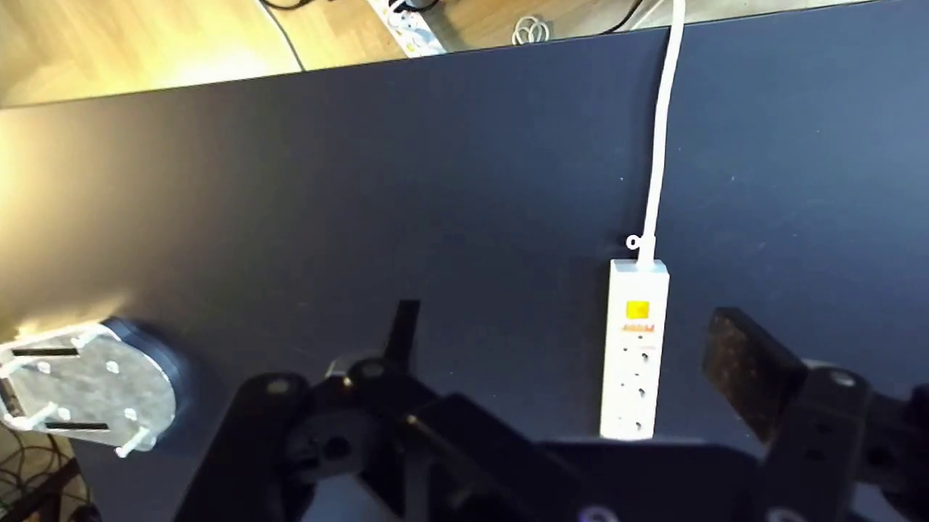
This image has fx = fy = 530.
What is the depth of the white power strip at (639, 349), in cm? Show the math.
Real span ≈ 5.3 cm
Opposite edges: (605, 347), (660, 351)
Span in the image = sqrt((660 - 605)^2 + (351 - 347)^2) = 55 px
Distance = focal length * real span / span in the image = 530 * 5.3 / 55 = 51.1 cm
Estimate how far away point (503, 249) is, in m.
0.55
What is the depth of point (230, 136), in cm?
55.2
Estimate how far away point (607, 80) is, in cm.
47.5
